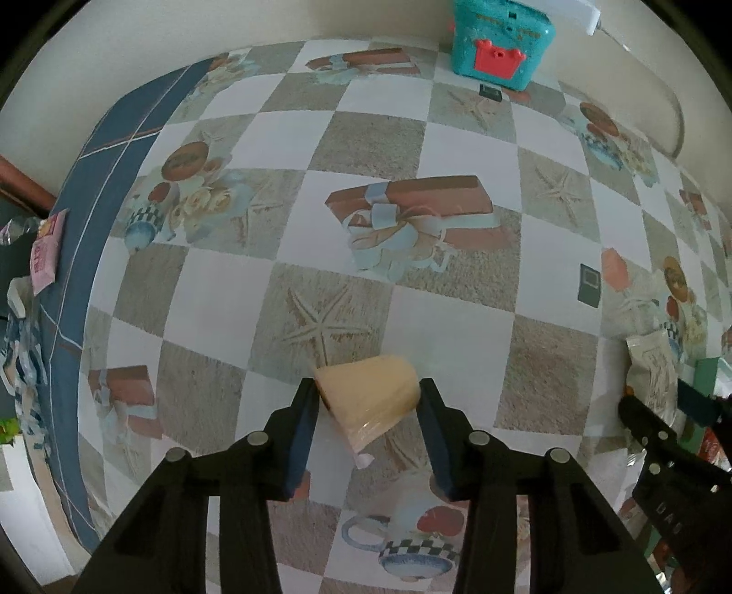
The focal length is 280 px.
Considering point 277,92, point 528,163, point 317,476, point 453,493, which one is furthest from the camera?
point 277,92

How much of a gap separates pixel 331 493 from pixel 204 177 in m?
0.22

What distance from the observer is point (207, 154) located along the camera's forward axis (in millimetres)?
165

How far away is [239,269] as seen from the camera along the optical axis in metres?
0.15

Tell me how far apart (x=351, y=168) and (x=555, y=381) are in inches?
6.70

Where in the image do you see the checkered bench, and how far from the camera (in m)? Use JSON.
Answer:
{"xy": [375, 146], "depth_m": 0.155}

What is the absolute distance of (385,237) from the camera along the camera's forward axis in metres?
0.14

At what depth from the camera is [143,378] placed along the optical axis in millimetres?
140

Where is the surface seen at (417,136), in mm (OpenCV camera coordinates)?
(34, -115, 154)

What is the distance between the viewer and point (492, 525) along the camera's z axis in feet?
0.15

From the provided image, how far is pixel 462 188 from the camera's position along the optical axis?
0.15 m

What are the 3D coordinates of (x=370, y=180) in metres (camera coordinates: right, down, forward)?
(0.003, -0.078, 0.150)

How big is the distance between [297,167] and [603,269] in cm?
20.8

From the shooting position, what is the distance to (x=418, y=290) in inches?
5.45

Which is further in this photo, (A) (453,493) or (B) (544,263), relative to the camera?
(B) (544,263)

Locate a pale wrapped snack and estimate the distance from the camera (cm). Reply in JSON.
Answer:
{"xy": [370, 395], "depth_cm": 10.7}

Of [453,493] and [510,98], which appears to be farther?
[510,98]

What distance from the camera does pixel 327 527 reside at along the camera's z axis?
4.74 inches

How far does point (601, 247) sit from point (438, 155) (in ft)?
0.41
